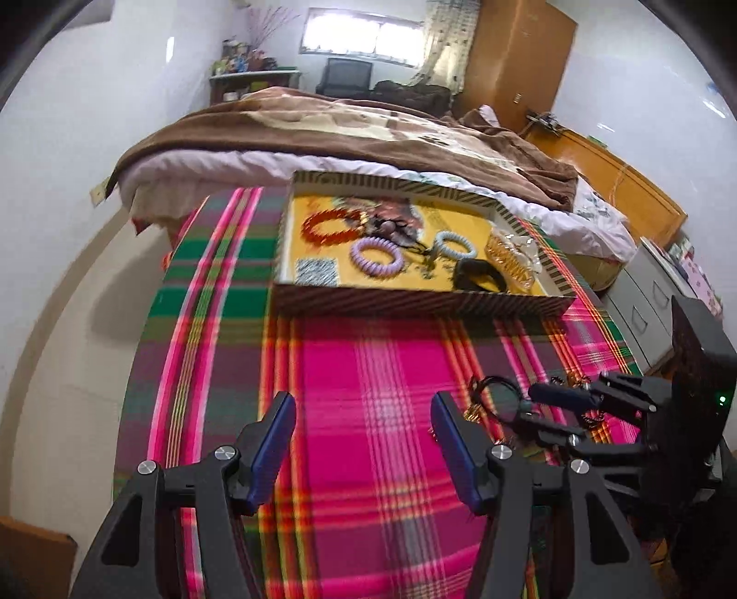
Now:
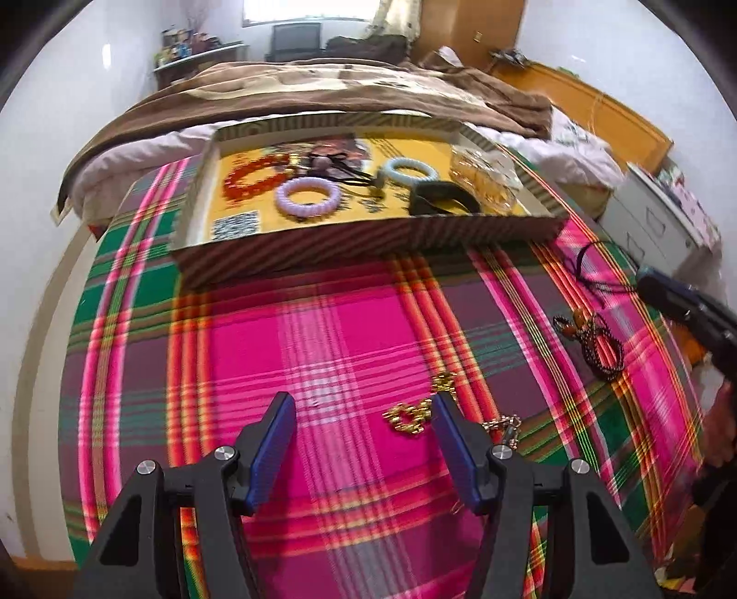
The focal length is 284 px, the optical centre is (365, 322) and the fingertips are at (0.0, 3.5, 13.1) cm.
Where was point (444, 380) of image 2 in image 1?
[470, 412]
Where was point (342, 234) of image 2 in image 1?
[407, 298]
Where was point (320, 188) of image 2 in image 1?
[387, 251]
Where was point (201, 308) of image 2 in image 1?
[290, 332]
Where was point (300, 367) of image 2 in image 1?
[372, 390]
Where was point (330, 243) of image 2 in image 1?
[397, 302]
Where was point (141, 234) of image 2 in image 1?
[223, 252]
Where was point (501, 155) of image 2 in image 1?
[529, 239]
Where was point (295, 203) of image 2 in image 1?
[367, 261]
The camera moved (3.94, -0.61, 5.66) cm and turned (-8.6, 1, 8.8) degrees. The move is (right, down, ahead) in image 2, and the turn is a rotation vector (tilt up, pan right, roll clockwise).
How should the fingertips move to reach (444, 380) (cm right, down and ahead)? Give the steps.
In image 1: (470, 412)
Lens distortion: too large to triangulate
Depth ≈ 14.4 cm
Right of the camera ≈ 4.2 cm
Down from the camera ≈ 3.1 cm
Offset = (right, down, depth) - fingertips = (4.2, 3.1, 14.4) - (0.0, 3.5, 13.1) = (4.2, -0.4, 1.3) cm
Between the fingers? maybe
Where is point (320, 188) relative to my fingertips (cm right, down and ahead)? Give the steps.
In image 1: (387, 251)
Lens distortion: too large to triangulate
Depth ≈ 21.7 cm
Right of the camera ≈ -3.7 cm
Down from the camera ≈ -11.2 cm
Offset = (right, down, depth) - fingertips = (-3.7, -11.2, 21.7) - (0.0, 3.5, 13.1) = (-3.7, -14.7, 8.6) cm
Between the fingers? no
